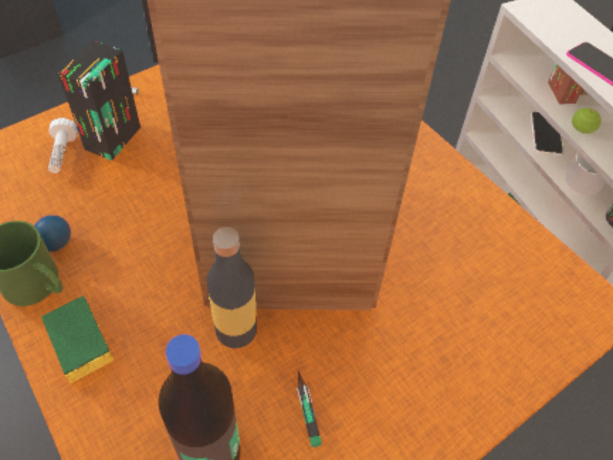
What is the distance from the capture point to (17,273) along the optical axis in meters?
0.854

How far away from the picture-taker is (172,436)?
676 millimetres

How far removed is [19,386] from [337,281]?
1197mm

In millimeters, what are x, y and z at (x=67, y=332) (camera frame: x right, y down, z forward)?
(-326, 138, 864)

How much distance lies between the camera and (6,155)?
1.081 metres

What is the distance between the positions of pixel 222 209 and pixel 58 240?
1.143 ft

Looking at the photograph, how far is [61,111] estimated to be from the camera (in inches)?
45.11

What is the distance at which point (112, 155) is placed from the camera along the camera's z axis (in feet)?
3.532

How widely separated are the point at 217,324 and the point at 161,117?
0.468m

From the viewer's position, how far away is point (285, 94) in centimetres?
58.2

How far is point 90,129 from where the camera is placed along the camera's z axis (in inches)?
40.68

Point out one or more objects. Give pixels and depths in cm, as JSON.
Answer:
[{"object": "mug", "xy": [13, 252], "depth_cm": 93.5}, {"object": "ball", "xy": [54, 232], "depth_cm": 93.6}]

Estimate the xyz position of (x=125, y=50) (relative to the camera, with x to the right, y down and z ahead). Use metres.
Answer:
(-0.738, -0.730, 2.469)

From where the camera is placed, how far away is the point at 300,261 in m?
0.829
